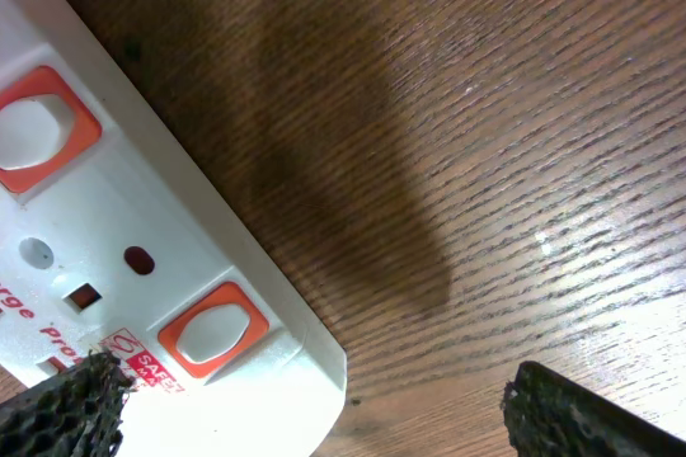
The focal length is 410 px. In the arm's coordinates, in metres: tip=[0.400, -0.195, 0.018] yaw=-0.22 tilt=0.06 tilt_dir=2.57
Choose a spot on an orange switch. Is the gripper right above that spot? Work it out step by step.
Orange switch: at (33, 127)
Spot straight below the gripper: (320, 355)
Error right in the picture ≈ -0.052 m
Error up in the picture ≈ 0.057 m
Picture right, in the arm's axes = (cos(yaw), sin(yaw)) = (cos(-0.22), sin(-0.22)) = (0.976, -0.218)
Picture up, in the arm's axes = (-sin(yaw), cos(yaw)) = (0.218, 0.976)
Move = error right × picture right + error up × picture up = -0.052 × (0.976, -0.218) + 0.057 × (0.218, 0.976) = (-0.038, 0.067) m
Target = tip + move = (0.400, -0.195) + (-0.038, 0.067) = (0.362, -0.128) m
Length of the move = √((-0.038)² + 0.067²) = 0.077 m
Lined up (within 0.02 m)? 0.077 ≥ 0.02, so no
